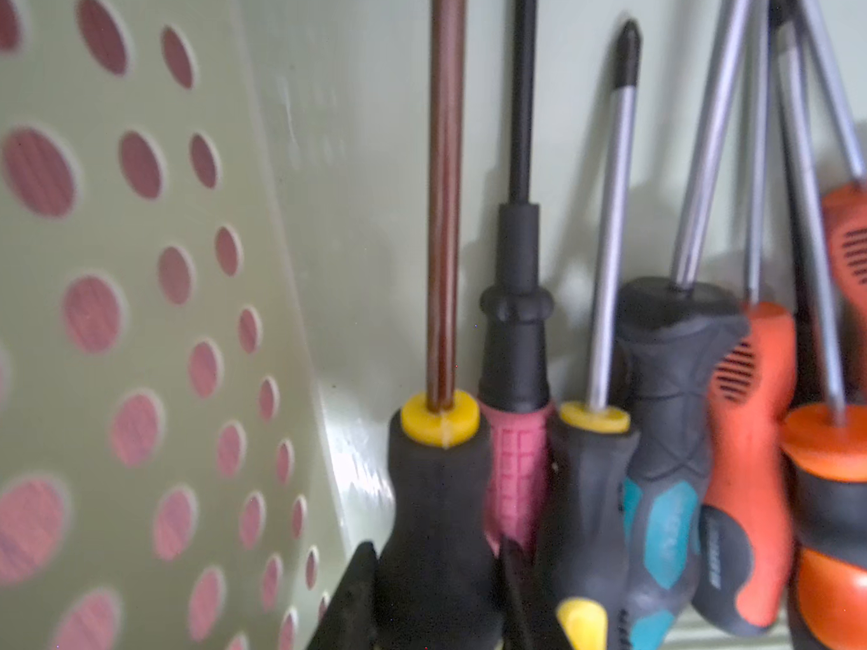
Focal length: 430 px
Query: How much up-down offset separates the screwdriver located at <579, 546> from the TCP's approach line in the tool frame? (in millimeters) A rough figure will do. Number only. Count up as positive.
Result: 7
Query: How much should the hand move in the plane normal to the approach direction to point right at the bright steel shaft located at <791, 87>? (in millimeters) A rough figure will do. Number only. Positive means left and up.
Result: [-74, 86]
Query: How much further along its pointing direction must the tool tip go to reach the level of the bright steel shaft located at <791, 87>? (in millimeters) A rough figure will do. Number only.
Result: 39
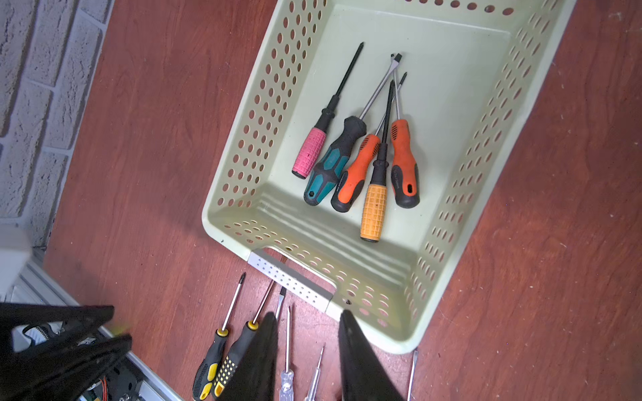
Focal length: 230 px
Query: How much up-down offset separates the yellow-black screwdriver located at <206, 373> from the TCP's approach line in the tool frame? (in millimeters) A rough figure will do. Number only. Positive means up.
Result: -229
Query: How much further along its pointing direction must the tool tip go to reach the level of the yellow-black screwdriver located at <206, 373>? (in millimeters) A rough figure will do. Number only.
Result: 100
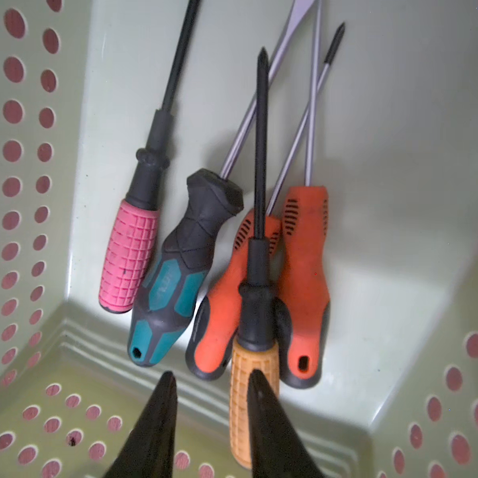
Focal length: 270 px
Query: How much up-down offset separates the teal screwdriver located at <165, 299> from the TCP's approach line in the tool frame? (in millimeters) A rough figure will do. Number only. Count up as positive.
Result: 8
Query: How much further along its pointing direction must the tool tip go to reach the level of the teal screwdriver located at <165, 299>? (in millimeters) A rough figure will do. Number only.
Result: 36
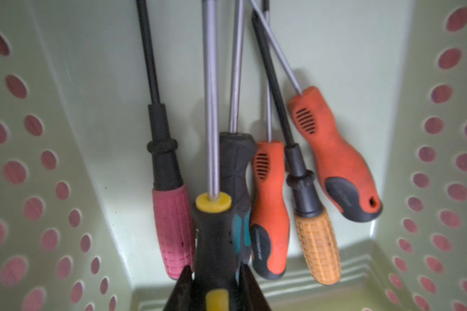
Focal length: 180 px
Query: How much up-down offset separates the orange-and-black screwdriver located at <269, 216> from the TCP's approach line in the tool frame? (in millimeters) A rough figure will do. Number only. Use signs: + is up.
Result: 13
Query: How much further along its pointing direction must the tool tip go to reach the level of the orange-and-black screwdriver located at <269, 216>? (in millimeters) A rough figure will do. Number only.
Result: 23
